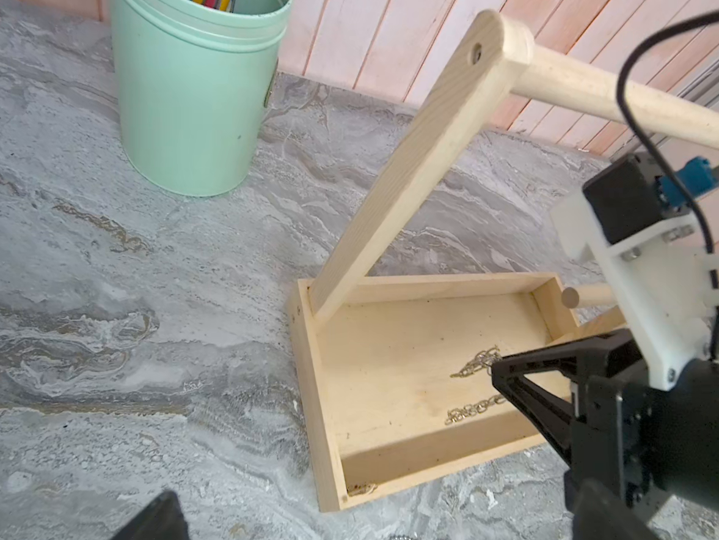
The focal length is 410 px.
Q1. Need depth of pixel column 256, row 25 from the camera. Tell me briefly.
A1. Looking through the camera, pixel column 256, row 25 is about 246 mm away.

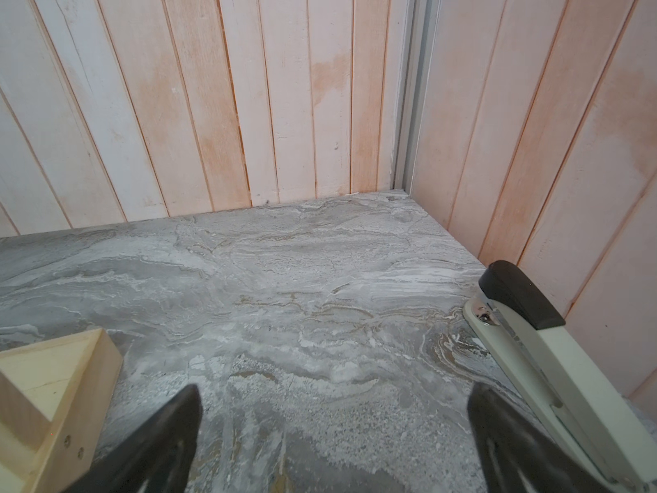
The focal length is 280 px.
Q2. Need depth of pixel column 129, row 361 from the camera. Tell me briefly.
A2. Looking through the camera, pixel column 129, row 361 is about 245 mm away.

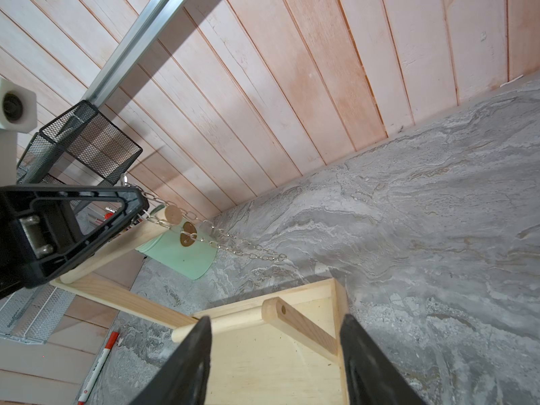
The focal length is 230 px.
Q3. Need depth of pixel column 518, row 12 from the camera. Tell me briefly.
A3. Looking through the camera, pixel column 518, row 12 is about 287 mm away.

